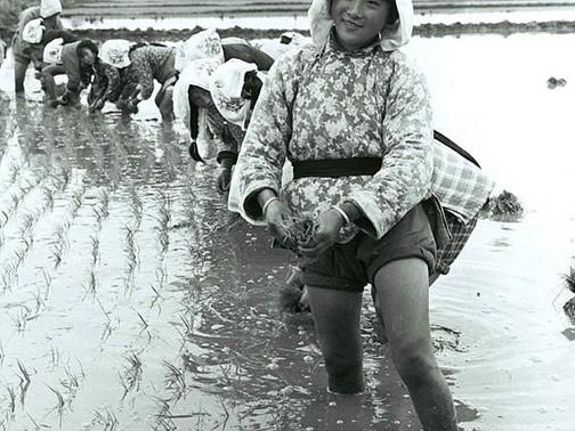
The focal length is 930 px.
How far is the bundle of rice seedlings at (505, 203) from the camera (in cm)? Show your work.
Edges: (486, 208), (523, 208)
True size: about 24.9 cm
Size in the image = 523 - 486 = 37 px
Depth = focal length * true size / size in the image = 930 * 24.9 / 37 = 625.9 cm
